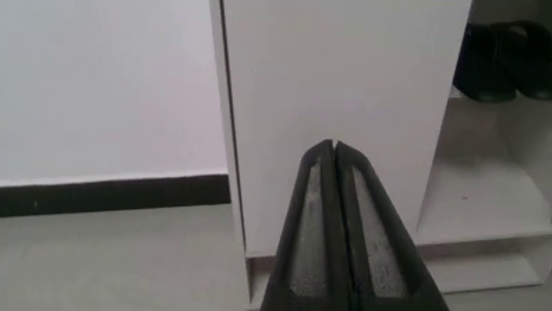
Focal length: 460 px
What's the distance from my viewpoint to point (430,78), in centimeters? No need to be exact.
Approximately 47 centimeters
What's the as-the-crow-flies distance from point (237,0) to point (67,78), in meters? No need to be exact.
Approximately 0.42 meters
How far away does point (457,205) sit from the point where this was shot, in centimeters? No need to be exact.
Approximately 69 centimeters
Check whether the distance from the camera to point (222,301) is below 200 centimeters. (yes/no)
Yes
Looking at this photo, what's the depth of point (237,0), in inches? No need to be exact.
Approximately 16 inches
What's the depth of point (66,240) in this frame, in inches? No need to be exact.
Approximately 32 inches
